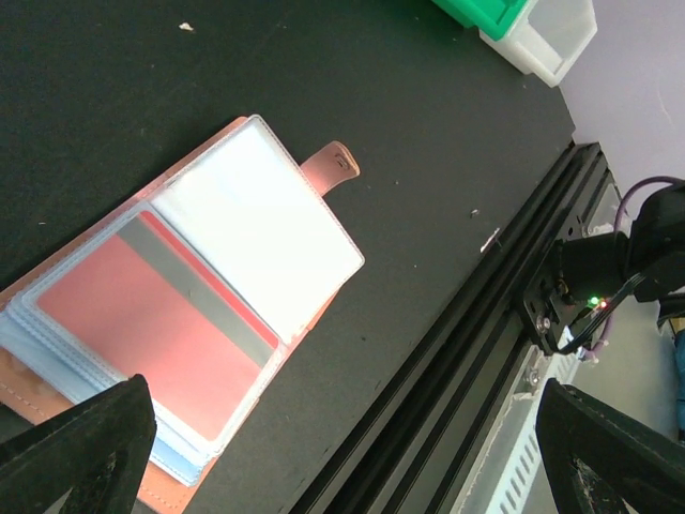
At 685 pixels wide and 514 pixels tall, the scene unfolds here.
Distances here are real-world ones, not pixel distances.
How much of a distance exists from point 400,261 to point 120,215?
176mm

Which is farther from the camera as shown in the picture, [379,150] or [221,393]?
[379,150]

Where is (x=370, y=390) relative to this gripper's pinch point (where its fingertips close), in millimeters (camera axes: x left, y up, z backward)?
(-15, -44, -153)

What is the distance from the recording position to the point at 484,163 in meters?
0.388

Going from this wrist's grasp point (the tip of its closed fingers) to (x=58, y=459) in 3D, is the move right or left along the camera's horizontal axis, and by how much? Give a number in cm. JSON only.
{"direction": "left", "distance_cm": 4.5}

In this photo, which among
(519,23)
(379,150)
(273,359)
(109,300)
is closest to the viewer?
(109,300)

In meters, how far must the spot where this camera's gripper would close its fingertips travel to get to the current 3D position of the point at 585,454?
0.048

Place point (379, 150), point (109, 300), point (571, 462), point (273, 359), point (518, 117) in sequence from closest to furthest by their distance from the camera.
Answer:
point (571, 462) → point (109, 300) → point (273, 359) → point (379, 150) → point (518, 117)

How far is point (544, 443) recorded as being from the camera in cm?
9.1

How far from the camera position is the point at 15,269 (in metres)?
0.150

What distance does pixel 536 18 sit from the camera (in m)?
0.475

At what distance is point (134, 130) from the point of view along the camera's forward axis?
0.186 m

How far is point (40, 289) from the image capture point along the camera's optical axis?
0.143 m

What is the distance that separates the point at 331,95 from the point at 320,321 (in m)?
0.146

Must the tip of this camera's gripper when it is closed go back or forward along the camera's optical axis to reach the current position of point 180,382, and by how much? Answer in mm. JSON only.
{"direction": "forward", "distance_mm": 71}

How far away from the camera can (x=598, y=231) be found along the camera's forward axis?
1.807ft

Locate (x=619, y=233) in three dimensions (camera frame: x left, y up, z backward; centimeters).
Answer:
(-25.6, 2.5, -38.7)

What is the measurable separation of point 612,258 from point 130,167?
38.9 centimetres

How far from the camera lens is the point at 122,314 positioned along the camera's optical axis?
6.22 inches

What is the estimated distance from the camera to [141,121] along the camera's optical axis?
0.620ft

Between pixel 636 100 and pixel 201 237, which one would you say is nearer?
pixel 201 237

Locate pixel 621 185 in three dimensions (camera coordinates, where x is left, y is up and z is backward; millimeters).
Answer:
(-430, 116, -643)

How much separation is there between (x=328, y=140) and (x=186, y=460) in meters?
0.190

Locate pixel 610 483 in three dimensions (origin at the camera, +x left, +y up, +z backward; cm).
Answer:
(-4.5, -3.7, -7.0)

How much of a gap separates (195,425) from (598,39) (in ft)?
2.214

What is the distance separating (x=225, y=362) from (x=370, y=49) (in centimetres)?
24.6

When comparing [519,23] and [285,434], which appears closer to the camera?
[285,434]
